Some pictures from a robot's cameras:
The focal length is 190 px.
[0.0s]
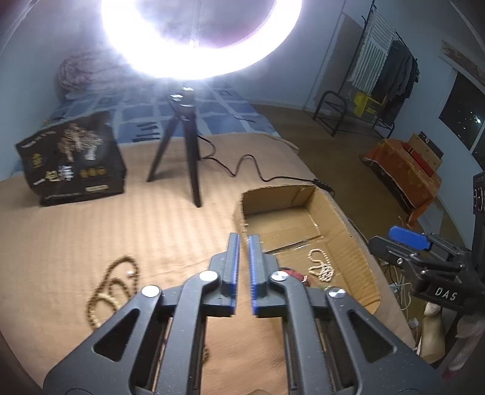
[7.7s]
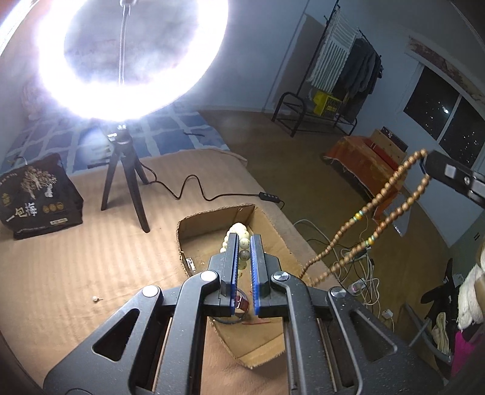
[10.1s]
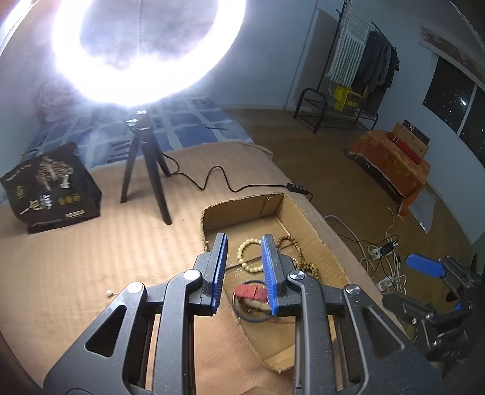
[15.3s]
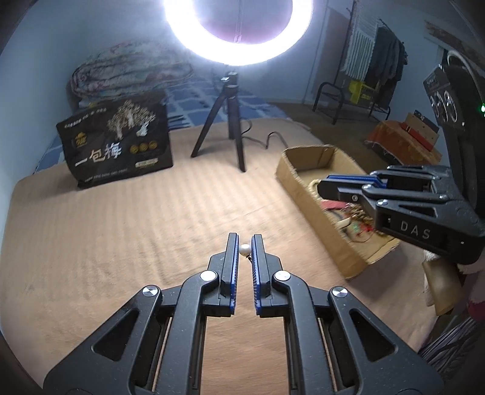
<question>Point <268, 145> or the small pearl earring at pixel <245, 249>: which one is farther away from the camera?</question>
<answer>Point <268, 145>.</answer>
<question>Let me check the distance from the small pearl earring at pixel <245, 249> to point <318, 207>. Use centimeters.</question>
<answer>18.4 cm.</answer>
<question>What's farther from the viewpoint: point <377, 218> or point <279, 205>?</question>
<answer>Point <279, 205>.</answer>
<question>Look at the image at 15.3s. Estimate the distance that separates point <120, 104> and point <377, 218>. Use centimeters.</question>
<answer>38.3 cm.</answer>
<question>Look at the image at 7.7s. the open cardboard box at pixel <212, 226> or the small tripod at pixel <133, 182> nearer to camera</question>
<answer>The small tripod.</answer>
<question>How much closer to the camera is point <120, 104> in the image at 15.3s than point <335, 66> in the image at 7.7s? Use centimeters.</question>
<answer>119.3 cm.</answer>
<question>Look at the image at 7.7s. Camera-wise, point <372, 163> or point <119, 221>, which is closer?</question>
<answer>Point <119, 221>.</answer>
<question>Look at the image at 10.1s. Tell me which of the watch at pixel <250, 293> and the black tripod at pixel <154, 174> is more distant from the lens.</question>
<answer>The black tripod.</answer>
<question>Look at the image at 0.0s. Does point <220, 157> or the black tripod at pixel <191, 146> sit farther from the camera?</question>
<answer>Point <220, 157>.</answer>
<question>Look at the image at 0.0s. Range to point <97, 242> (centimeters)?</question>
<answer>22.9 cm.</answer>
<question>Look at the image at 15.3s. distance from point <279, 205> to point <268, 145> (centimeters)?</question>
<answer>20.6 cm.</answer>
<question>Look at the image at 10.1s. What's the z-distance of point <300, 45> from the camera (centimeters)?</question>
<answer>142.8 cm.</answer>
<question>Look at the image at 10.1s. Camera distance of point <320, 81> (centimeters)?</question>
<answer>140.8 cm.</answer>
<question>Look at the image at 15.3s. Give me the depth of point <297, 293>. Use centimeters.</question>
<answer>6.6 cm.</answer>
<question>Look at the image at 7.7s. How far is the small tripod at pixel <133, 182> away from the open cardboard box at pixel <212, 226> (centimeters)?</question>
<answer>17.1 cm.</answer>
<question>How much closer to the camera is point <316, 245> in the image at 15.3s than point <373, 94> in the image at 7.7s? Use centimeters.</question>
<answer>169.6 cm.</answer>
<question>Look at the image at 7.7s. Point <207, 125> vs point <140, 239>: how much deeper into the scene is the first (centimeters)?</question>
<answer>41.1 cm.</answer>
